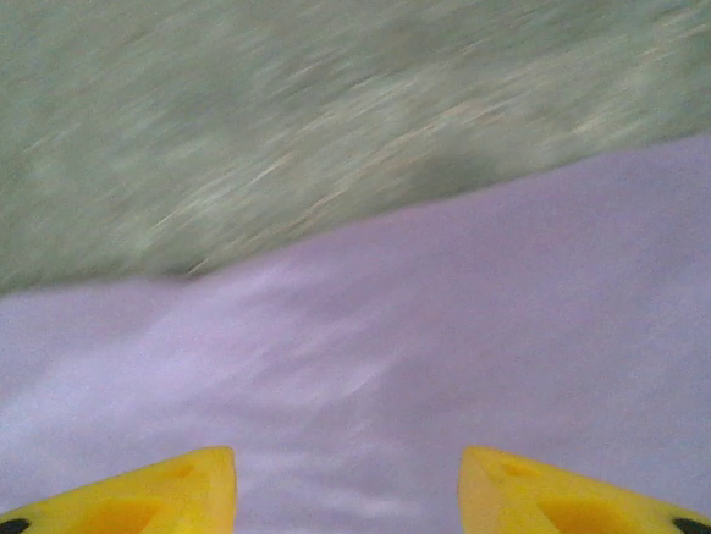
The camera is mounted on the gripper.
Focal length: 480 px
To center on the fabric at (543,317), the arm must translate right.
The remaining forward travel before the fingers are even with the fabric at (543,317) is 0.05 meters.
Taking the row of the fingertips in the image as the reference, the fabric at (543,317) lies above it.
